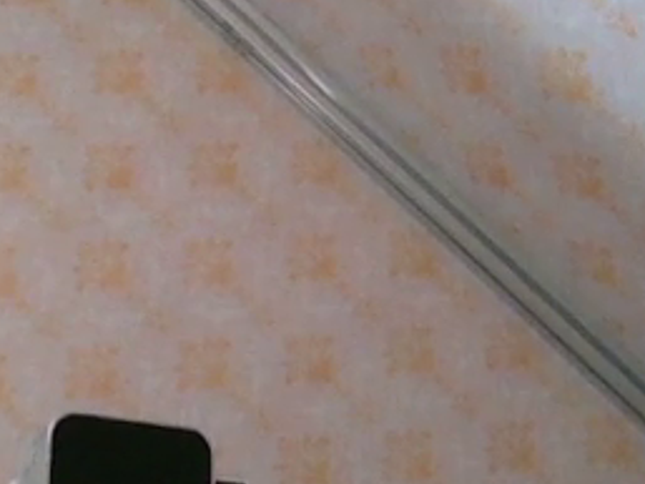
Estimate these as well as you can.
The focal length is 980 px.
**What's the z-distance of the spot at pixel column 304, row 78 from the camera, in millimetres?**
~932 millimetres.

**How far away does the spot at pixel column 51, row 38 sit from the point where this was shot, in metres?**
~0.914 metres.

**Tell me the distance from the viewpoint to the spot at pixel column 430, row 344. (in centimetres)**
~88.7 centimetres.

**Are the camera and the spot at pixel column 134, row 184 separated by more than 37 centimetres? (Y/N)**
Y.

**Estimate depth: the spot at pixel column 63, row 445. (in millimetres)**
~214 millimetres.

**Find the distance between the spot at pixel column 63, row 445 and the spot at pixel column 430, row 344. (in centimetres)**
~69.2 centimetres.

